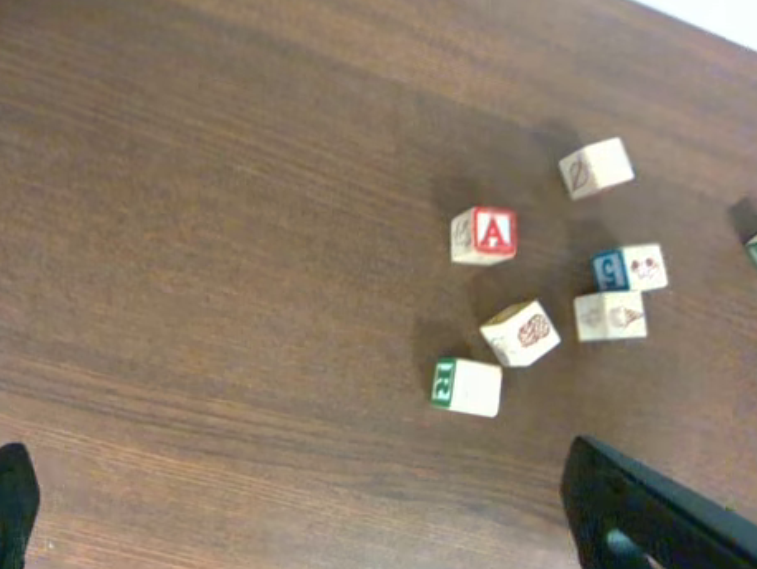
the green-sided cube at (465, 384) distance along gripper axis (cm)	19.1
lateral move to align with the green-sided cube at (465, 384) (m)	right: 0.097
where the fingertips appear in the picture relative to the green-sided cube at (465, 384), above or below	below
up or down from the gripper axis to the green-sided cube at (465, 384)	down
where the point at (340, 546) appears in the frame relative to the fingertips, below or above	below
